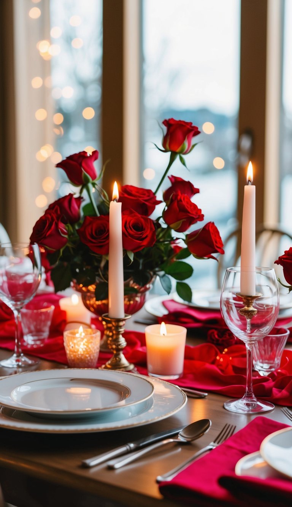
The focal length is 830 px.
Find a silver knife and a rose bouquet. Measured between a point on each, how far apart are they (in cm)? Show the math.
Silver knife: at (130, 447), depth ≈ 99.4 cm
Rose bouquet: at (140, 229), depth ≈ 129.8 cm
Offset across the image ≈ 27.0 cm
Depth offset = 129.8 - 99.4 = 30.4 cm
Distance = sqrt(offset across the image^2 + depth offset^2) = sqrt(27.0^2 + 30.4^2) = 40.7 cm
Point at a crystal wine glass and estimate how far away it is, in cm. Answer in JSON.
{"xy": [250, 323], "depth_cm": 116.0}
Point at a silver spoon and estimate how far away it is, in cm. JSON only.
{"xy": [180, 439], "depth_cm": 102.8}
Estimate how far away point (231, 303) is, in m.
1.163
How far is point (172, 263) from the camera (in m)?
1.398
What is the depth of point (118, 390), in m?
1.133
